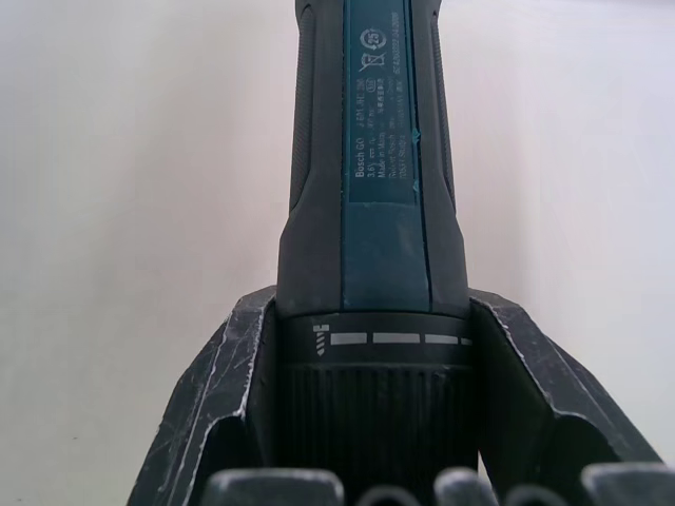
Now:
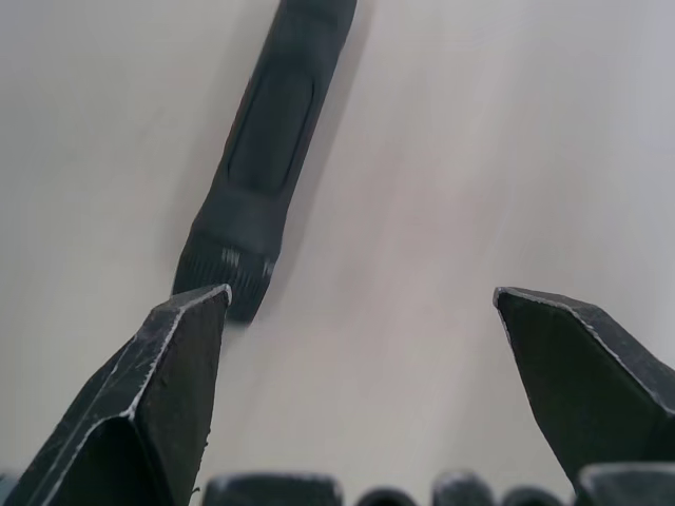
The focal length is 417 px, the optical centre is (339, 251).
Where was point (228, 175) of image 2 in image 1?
moved
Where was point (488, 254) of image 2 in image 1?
hidden
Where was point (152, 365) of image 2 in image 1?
on the gripper
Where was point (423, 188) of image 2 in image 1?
hidden
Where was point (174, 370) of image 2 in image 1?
on the gripper
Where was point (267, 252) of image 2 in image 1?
moved
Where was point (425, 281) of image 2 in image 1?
hidden
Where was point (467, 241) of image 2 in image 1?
hidden
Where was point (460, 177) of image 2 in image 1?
hidden
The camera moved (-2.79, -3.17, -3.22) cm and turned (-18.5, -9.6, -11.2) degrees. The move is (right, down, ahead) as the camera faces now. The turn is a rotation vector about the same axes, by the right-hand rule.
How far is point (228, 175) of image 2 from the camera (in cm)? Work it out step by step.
Same point in image 1: it moved, so can't triangulate
Estimated depth ≈ 17.3 cm
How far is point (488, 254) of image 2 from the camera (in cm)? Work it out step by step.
Same point in image 1: hidden, so can't triangulate
Estimated depth ≈ 19.7 cm
